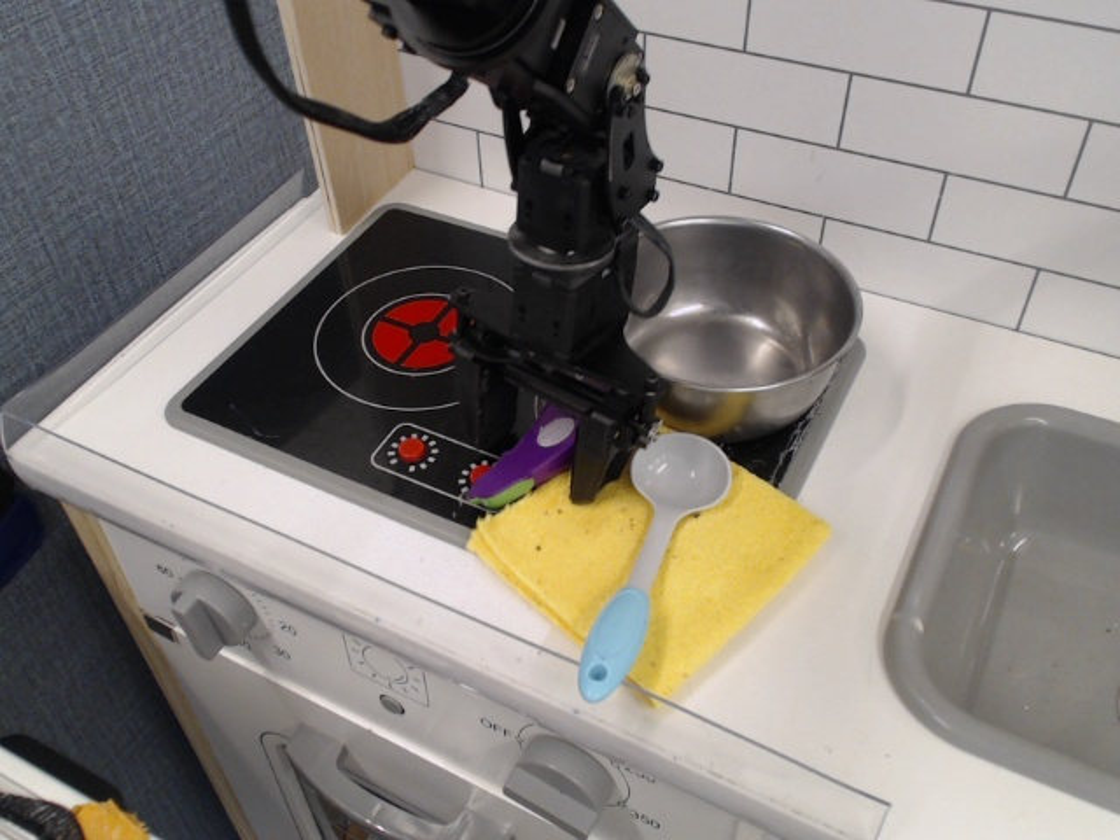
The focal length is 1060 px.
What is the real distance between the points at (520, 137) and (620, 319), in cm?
9.0
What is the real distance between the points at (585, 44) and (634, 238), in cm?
10.7
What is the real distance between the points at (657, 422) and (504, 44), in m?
0.179
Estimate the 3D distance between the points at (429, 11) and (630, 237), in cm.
15.3
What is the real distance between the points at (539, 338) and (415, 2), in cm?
16.3
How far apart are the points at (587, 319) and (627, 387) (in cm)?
3.1
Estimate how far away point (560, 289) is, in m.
0.390
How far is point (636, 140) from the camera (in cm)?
36.1
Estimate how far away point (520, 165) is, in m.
0.370
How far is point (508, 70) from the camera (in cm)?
29.7
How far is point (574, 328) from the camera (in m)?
0.401
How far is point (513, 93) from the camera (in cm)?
33.1
